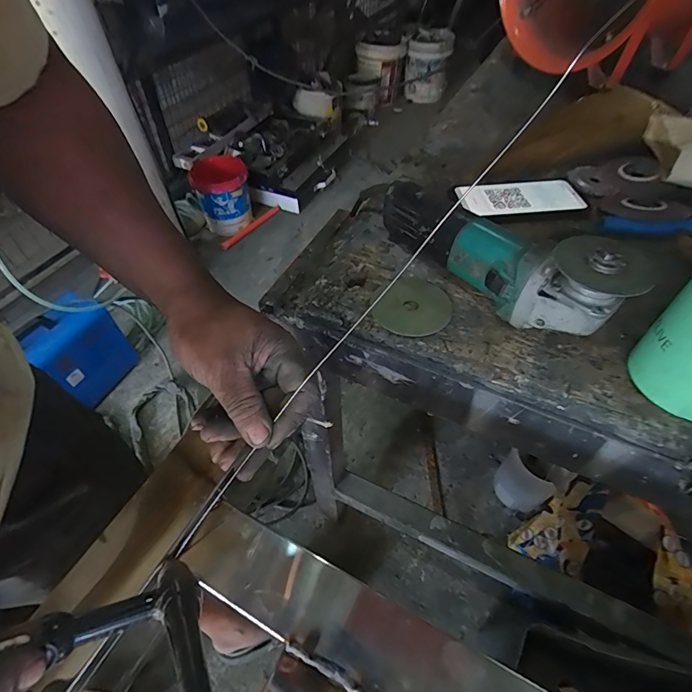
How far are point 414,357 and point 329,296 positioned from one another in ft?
0.366

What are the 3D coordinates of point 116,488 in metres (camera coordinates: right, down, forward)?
(-0.243, 0.151, 0.443)

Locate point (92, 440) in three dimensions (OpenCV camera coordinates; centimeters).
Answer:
(-27.1, 10.2, 44.7)

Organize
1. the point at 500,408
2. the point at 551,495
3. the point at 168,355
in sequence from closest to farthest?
the point at 500,408, the point at 551,495, the point at 168,355

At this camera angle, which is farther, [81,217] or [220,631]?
[220,631]

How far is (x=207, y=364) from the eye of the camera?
269 millimetres

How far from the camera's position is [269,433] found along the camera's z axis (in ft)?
0.912

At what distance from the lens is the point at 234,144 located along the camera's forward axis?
160.4 cm

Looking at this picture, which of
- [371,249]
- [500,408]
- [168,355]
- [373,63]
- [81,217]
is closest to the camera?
[81,217]

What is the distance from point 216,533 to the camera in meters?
0.285

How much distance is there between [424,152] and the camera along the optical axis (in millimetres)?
629

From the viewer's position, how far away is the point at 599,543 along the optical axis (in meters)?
0.881

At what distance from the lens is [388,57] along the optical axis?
1.921 metres

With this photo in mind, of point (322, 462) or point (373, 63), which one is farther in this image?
point (373, 63)

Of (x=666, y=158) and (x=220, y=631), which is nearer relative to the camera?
(x=666, y=158)

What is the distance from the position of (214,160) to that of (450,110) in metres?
1.059

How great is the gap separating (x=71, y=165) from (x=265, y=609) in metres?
0.318

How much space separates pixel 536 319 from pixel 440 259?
0.387 feet

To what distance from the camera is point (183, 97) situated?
1699mm

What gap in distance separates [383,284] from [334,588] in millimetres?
293

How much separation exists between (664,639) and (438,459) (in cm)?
52.4

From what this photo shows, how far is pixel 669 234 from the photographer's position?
48.3cm

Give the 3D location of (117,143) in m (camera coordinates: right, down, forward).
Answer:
(-0.168, -0.150, 0.307)
